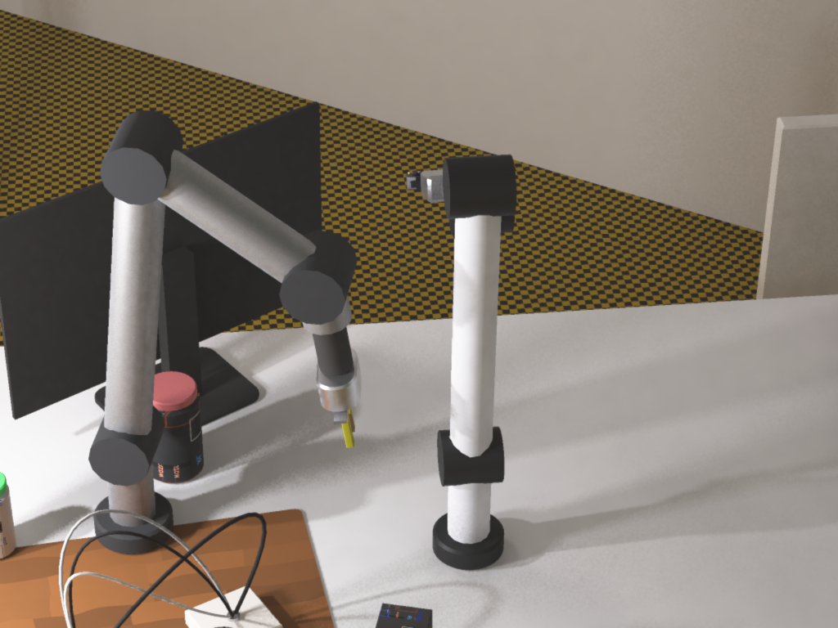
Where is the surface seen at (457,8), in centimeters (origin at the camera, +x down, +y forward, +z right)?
(-69.4, 517.3, 8.8)

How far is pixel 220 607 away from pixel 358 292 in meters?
1.797

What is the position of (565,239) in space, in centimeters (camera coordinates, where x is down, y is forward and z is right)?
(-16.6, 505.1, 32.4)

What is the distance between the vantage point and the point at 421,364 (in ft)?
11.978

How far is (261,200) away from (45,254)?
375mm

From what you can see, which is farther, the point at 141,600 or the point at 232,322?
the point at 232,322

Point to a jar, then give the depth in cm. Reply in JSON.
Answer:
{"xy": [178, 428], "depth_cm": 333.9}

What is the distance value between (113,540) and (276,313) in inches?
62.75

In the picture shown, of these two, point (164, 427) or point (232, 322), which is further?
point (232, 322)

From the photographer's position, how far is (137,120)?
2926 mm

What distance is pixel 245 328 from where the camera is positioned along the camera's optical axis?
4.769m

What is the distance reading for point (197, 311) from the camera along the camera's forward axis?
3505 mm

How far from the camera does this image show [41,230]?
323.6 cm

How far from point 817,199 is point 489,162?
1340mm

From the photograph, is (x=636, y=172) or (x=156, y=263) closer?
(x=156, y=263)

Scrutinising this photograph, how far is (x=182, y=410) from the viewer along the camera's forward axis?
3328mm

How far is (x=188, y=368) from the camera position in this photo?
3.514 metres

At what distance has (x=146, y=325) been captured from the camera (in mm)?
3061
